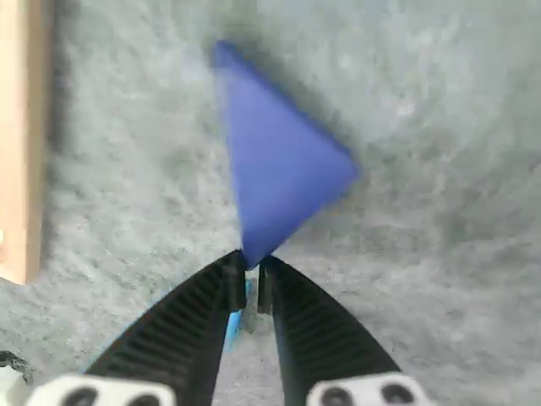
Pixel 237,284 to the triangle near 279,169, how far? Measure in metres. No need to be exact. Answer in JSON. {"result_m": 0.04}
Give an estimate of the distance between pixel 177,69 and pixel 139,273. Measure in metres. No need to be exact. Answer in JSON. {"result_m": 0.09}
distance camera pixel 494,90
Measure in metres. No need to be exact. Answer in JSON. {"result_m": 0.09}
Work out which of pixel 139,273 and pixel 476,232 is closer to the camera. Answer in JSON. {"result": "pixel 476,232"}
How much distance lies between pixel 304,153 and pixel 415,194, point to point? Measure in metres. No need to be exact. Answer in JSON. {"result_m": 0.03}
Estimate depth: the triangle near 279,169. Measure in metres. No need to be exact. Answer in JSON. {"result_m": 0.10}
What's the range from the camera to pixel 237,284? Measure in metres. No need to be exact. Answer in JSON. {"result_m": 0.11}
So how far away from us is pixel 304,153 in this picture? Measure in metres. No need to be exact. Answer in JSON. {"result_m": 0.10}
